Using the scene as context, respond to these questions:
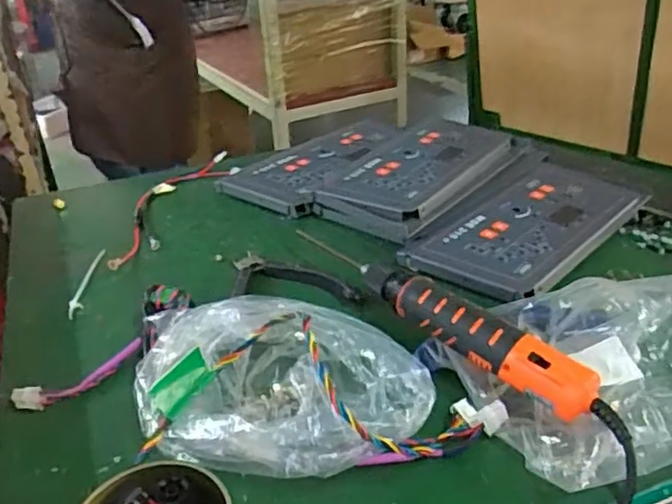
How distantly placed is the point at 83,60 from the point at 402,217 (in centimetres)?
125.1

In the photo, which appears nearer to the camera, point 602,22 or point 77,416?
point 77,416

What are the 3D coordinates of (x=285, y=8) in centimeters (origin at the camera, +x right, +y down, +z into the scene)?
(-15.4, -73.5, 194.4)

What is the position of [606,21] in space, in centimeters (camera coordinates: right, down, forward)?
(56.9, -48.4, 135.1)

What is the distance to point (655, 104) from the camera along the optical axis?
1394 millimetres

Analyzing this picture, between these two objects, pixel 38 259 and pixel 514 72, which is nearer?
pixel 38 259

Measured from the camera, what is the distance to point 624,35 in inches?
52.95

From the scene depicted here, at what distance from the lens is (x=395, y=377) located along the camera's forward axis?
0.501 metres

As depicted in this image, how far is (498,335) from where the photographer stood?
48.7 cm

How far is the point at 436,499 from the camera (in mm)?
434

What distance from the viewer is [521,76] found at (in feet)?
5.201

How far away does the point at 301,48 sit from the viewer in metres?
1.975

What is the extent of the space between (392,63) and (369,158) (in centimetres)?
136.4

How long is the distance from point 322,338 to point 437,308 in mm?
98

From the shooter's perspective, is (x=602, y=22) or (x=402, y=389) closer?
(x=402, y=389)

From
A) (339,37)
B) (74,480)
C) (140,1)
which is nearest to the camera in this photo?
(74,480)

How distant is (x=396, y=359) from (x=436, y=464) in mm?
84

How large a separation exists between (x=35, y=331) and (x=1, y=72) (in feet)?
4.088

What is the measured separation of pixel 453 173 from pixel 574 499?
1.469 feet

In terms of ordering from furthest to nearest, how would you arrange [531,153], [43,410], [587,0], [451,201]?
[587,0] > [531,153] > [451,201] > [43,410]

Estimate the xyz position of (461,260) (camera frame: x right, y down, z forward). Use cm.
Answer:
(12.6, 0.8, 64.5)

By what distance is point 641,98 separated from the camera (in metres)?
1.402

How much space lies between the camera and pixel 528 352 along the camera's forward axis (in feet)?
1.533
